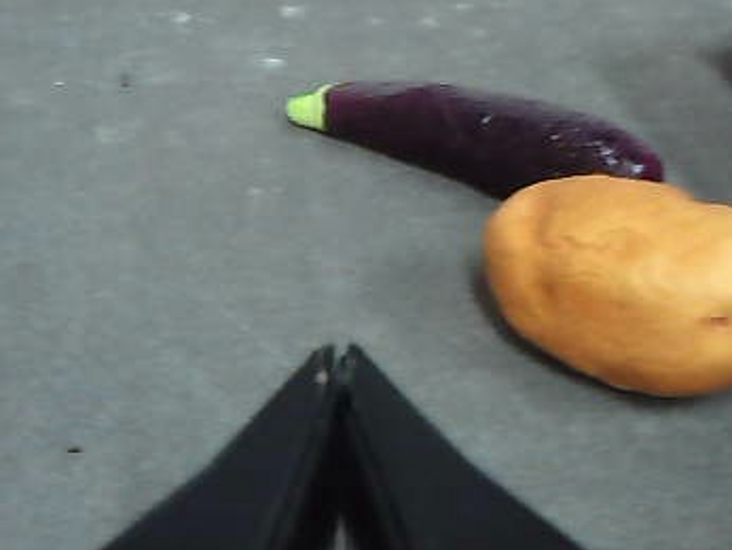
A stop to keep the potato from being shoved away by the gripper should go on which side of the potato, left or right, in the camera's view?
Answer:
right
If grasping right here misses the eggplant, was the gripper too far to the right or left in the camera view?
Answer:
left
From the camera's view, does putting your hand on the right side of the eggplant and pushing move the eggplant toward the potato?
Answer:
no
